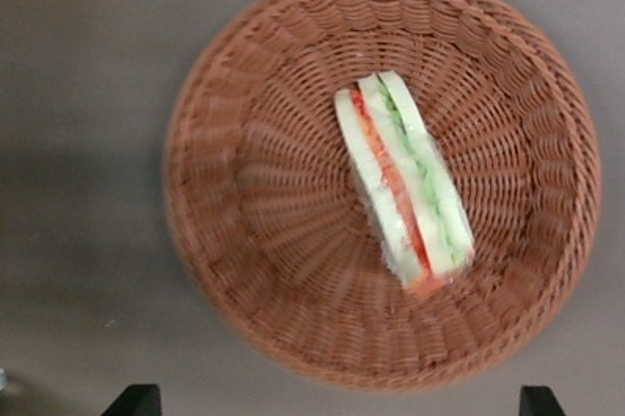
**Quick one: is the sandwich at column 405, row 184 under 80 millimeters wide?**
yes

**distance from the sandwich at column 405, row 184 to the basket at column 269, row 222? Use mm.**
roughly 146 millimeters

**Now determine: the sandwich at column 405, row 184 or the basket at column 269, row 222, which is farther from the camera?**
the basket

